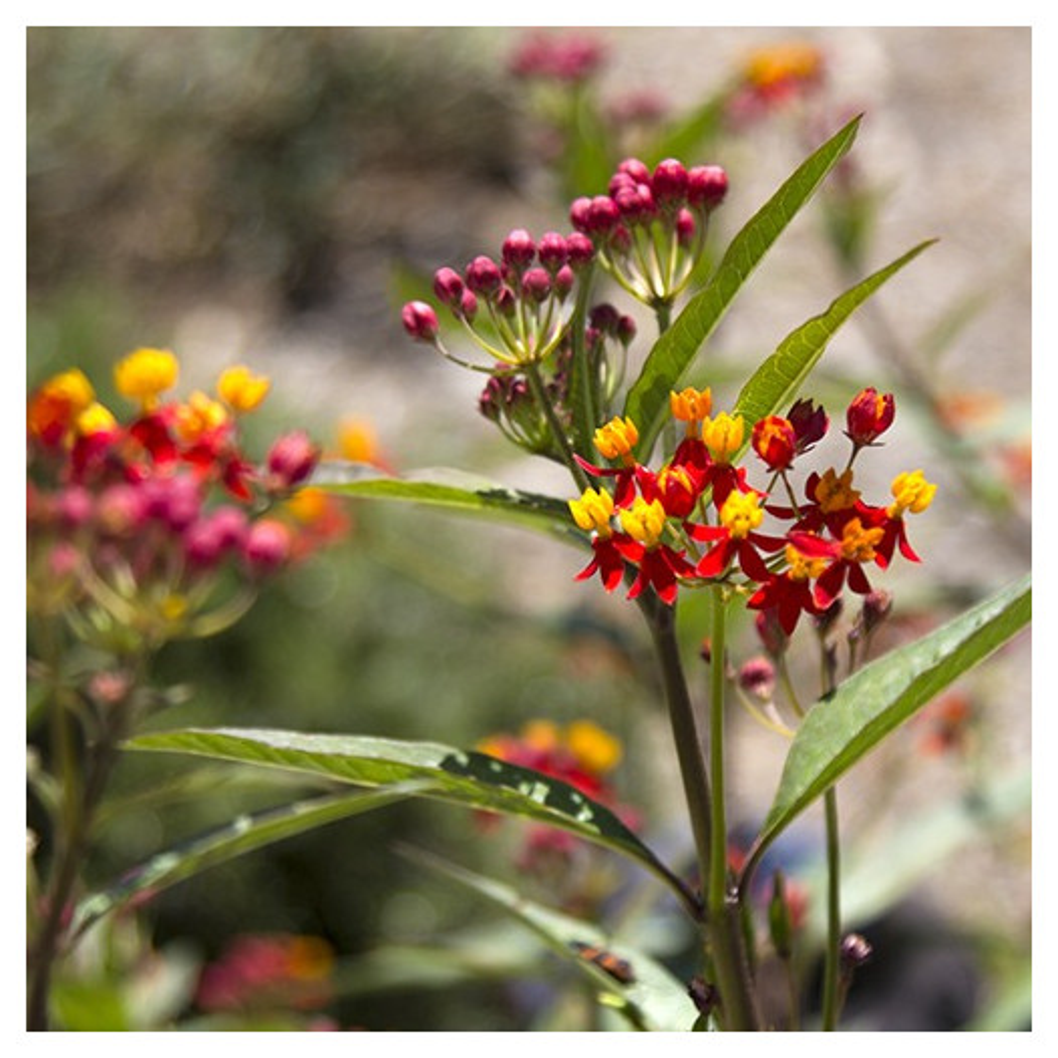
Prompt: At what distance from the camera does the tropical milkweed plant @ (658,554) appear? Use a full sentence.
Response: Seen from the camera, the tropical milkweed plant @ (658,554) lies at a depth of 12.9 inches.

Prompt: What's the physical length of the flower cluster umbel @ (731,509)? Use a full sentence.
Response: Lengthwise, the flower cluster umbel @ (731,509) comes in at around 1.8 inches.

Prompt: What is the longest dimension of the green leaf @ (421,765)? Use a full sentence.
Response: Lengthwise, the green leaf @ (421,765) comes in at around 3.0 inches.

